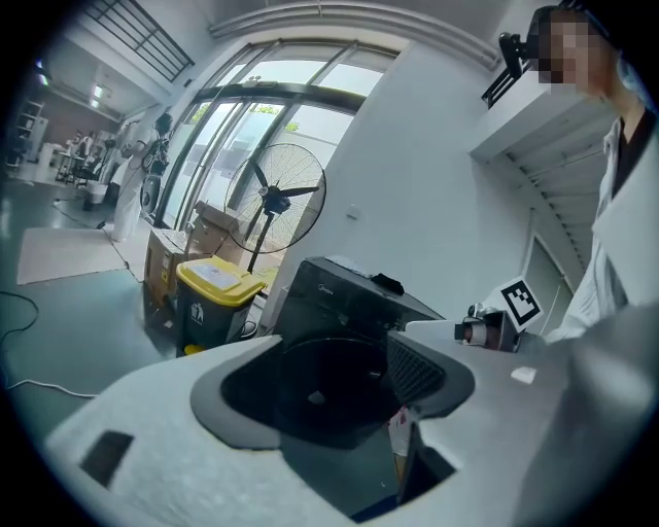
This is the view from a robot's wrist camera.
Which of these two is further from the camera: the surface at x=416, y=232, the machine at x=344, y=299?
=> surface at x=416, y=232
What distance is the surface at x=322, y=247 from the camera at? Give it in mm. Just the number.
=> 1243
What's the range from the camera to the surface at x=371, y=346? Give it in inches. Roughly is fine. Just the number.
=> 17
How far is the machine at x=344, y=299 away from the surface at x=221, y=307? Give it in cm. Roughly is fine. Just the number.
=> 56
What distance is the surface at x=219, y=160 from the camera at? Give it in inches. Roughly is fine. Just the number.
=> 64
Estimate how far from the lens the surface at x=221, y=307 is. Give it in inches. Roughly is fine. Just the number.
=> 23
